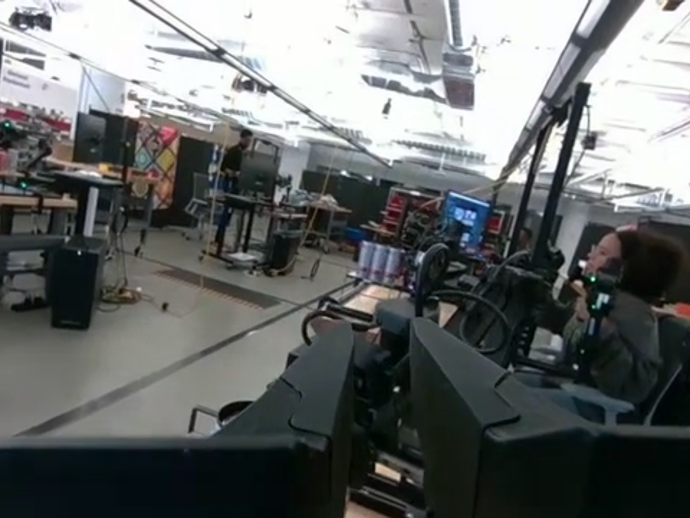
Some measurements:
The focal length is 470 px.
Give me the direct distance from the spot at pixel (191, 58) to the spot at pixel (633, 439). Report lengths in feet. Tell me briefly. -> About 19.3 feet, straight-line.
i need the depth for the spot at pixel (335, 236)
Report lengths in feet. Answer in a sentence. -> The depth is 19.0 feet.
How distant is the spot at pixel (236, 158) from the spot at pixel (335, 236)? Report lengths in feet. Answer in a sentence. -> That's roughly 4.9 feet.
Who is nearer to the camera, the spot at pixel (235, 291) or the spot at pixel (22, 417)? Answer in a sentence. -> That's the spot at pixel (22, 417).
